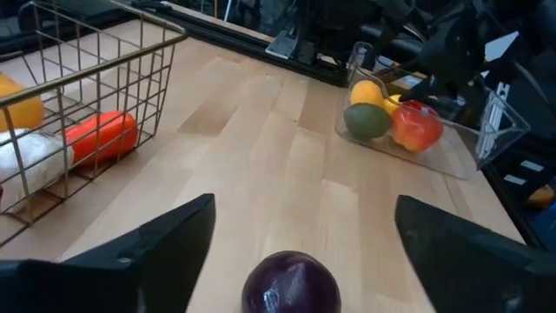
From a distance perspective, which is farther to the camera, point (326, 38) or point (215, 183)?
point (326, 38)

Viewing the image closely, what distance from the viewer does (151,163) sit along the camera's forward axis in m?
0.304

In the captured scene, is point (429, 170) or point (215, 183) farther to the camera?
point (429, 170)

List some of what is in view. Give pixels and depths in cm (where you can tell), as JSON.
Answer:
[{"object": "clear tray", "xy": [417, 122]}, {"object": "wire basket", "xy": [87, 87]}, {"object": "purple fruit", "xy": [291, 283], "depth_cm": 18.7}]

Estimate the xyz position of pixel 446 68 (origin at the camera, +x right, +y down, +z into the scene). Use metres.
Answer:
(0.196, -0.108, 0.328)

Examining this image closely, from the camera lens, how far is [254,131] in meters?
0.400

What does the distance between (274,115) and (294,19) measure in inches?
10.12

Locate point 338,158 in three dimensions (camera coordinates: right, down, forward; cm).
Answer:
(8.3, -0.1, 40.5)

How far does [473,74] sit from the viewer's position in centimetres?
32.6

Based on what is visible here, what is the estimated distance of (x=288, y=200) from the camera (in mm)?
317

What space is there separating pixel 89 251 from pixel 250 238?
0.689 feet

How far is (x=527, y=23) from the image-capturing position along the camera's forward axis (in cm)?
30.0

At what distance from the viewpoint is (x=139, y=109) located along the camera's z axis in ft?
1.208

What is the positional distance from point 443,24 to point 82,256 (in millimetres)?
408

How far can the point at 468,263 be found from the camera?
0.071 m

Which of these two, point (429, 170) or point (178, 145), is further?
point (429, 170)

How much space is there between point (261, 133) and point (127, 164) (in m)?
0.176

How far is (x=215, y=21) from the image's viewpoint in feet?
2.319
